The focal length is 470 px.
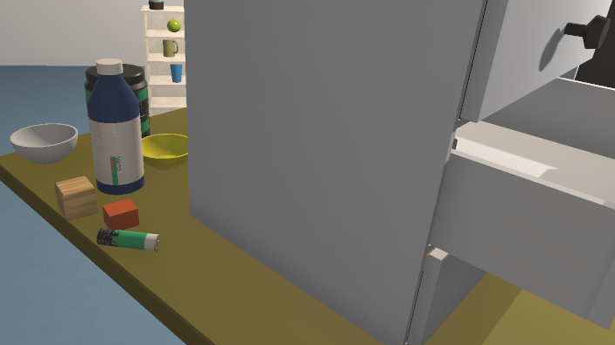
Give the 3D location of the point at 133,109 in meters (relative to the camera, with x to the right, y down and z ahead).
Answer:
(-0.217, -0.078, 0.571)

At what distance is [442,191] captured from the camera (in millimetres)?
353

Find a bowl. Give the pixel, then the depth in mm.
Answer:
[45,138], 696 mm

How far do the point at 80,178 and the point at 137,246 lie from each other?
0.135 meters

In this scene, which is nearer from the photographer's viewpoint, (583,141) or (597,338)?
(597,338)

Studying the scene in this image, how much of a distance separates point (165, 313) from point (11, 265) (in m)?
1.433

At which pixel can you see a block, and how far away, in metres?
(121,215), 0.527 metres

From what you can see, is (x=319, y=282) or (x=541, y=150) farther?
(x=541, y=150)

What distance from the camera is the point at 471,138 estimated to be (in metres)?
0.577

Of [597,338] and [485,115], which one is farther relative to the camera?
[597,338]

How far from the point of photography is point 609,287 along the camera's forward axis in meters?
0.298

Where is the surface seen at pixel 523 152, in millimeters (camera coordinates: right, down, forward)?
(246, -23, 551)

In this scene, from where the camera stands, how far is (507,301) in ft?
1.613

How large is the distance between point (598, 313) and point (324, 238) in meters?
0.209

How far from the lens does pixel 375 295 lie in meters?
0.413

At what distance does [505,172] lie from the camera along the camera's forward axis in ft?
1.044

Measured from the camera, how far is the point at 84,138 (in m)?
0.750

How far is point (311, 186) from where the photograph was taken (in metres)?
0.423

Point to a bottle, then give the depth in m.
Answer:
(115,131), 0.565 m

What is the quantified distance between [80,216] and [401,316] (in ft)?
1.263
